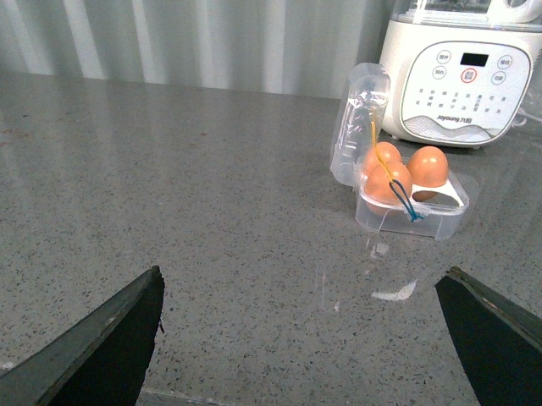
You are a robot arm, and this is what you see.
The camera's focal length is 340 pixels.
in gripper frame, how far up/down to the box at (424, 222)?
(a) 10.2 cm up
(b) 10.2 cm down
b
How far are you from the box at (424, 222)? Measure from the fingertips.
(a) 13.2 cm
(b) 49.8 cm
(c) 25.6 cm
c
